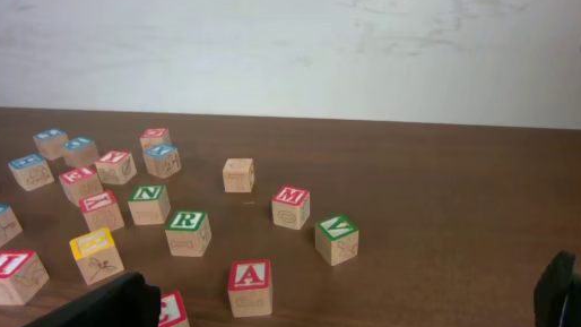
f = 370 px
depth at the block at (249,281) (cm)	27.8
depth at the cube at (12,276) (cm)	28.2
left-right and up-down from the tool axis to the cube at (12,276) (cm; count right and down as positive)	-24.5, 12.7
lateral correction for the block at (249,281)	left
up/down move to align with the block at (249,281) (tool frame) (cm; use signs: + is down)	12.8
